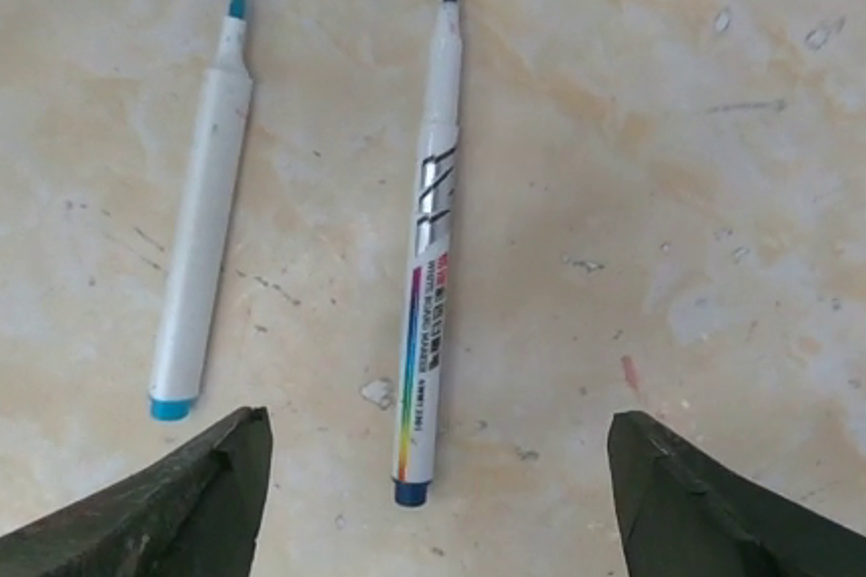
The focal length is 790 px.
Q1. In the direction the gripper is pointing, how far off is the white pen at (438, 137)? A rough figure will do.
A1. about 8 cm

